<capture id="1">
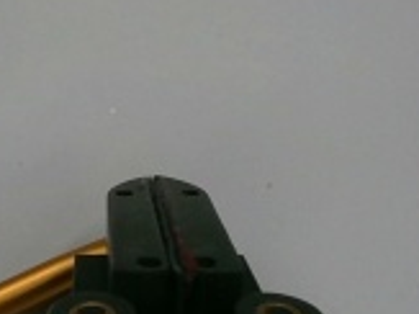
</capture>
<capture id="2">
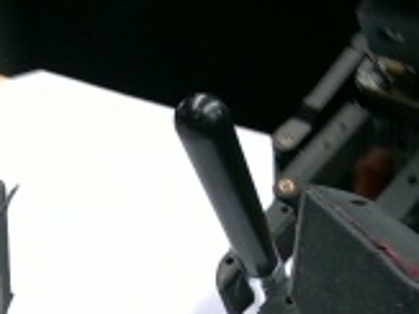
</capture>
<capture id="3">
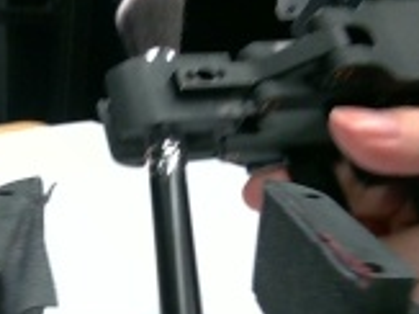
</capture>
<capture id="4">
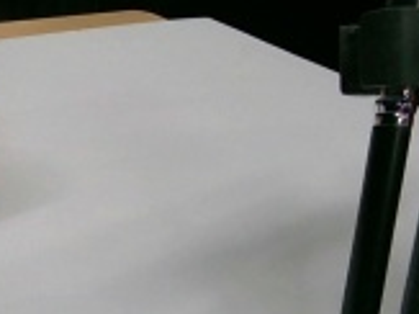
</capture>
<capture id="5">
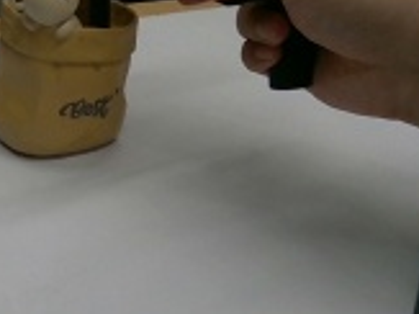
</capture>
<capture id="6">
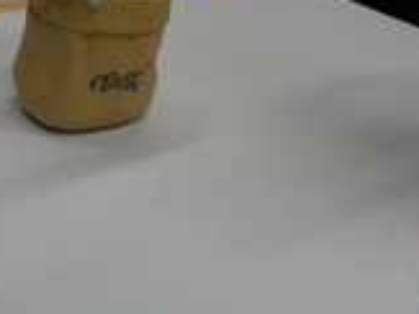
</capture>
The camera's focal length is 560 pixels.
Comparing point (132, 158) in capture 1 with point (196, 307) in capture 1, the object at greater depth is point (132, 158) in capture 1.
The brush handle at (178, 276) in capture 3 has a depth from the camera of 15.2 cm.
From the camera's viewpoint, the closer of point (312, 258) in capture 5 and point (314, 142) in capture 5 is point (312, 258) in capture 5.
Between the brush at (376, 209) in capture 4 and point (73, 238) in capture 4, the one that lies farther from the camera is point (73, 238) in capture 4.
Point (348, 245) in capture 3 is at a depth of 8.3 cm.
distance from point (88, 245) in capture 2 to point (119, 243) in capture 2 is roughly 2.1 cm
